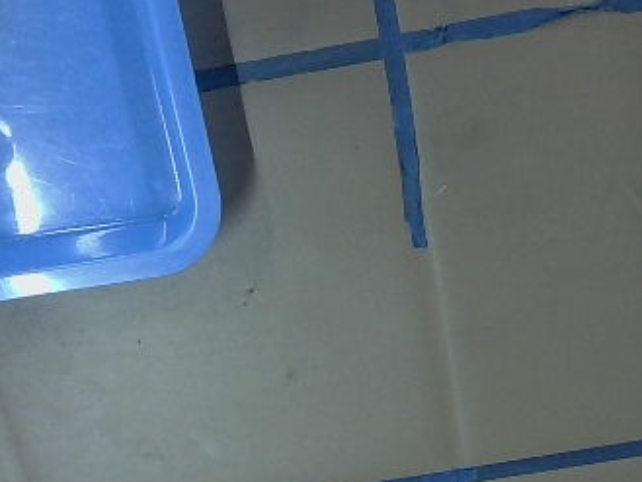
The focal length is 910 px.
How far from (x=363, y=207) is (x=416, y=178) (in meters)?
0.03

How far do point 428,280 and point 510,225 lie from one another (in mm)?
51

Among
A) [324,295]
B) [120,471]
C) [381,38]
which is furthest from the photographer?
[120,471]

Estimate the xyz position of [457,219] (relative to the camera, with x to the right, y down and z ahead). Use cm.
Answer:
(7.0, -1.1, 46.5)

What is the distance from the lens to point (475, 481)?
0.51 m

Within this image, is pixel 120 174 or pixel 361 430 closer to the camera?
pixel 120 174

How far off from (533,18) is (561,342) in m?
0.17

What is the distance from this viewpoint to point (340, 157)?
1.509 feet

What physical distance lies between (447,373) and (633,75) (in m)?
0.18

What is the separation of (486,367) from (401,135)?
13.5 centimetres

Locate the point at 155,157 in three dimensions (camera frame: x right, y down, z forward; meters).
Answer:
(-0.082, -0.041, 0.465)

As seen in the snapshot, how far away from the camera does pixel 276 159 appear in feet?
1.52

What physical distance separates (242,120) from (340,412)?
167 mm

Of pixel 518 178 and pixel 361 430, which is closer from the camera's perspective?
pixel 518 178

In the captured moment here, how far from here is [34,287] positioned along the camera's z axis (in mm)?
455

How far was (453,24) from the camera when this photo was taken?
440 millimetres

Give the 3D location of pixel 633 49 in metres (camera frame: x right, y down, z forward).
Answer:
(0.151, -0.093, 0.438)

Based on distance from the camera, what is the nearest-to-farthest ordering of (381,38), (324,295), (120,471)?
(381,38) < (324,295) < (120,471)

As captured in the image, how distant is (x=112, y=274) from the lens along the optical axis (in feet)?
1.48

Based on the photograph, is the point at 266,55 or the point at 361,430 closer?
the point at 266,55

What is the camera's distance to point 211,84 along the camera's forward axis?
0.45 metres

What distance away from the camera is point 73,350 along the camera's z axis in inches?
19.57

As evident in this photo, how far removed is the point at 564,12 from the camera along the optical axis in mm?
435
